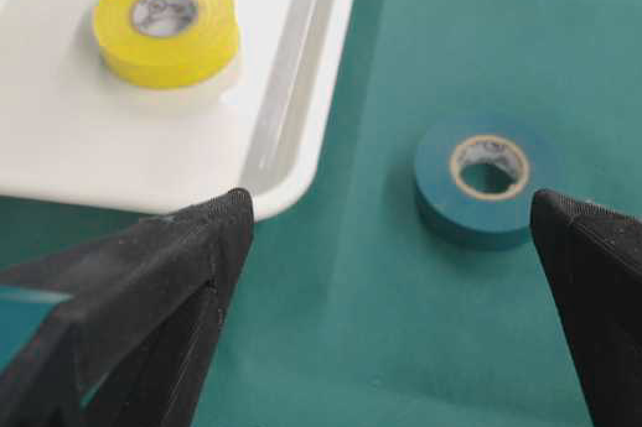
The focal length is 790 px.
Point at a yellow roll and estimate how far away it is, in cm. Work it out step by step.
Pixel: (166, 32)
Opposite edges: (96, 39), (234, 15)
Size in the image = sqrt((234 - 96)**2 + (39 - 15)**2) = 140 px
Real size ~ 7.2 cm
Depth = focal length * real size / size in the image = 790 * 7.2 / 140 = 40.6 cm
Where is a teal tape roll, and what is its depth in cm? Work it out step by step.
Pixel: (475, 218)
Opposite edges: (415, 181), (559, 181)
Size in the image = 559 - 415 = 144 px
Real size ~ 6.8 cm
Depth = focal length * real size / size in the image = 790 * 6.8 / 144 = 37.3 cm
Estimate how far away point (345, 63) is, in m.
0.437
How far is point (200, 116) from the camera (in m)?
0.410
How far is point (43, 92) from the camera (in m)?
0.416
